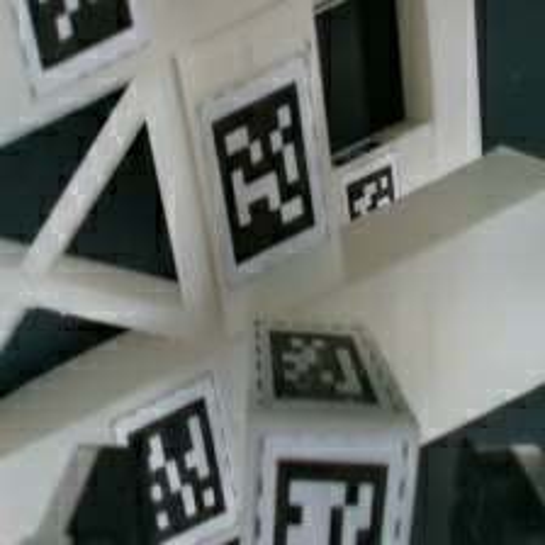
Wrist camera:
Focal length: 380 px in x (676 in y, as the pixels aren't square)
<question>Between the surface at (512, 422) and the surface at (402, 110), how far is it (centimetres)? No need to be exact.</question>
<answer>approx 13 centimetres</answer>
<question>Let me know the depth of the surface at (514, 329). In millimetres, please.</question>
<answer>Somewhere near 102 millimetres.</answer>
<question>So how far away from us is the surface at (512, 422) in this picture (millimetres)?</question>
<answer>Roughly 228 millimetres.</answer>
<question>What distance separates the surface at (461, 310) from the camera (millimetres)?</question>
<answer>It's roughly 100 millimetres from the lens.</answer>
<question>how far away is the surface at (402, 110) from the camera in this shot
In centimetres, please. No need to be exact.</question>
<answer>Close to 19 centimetres.</answer>
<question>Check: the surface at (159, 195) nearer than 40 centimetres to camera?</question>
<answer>yes</answer>
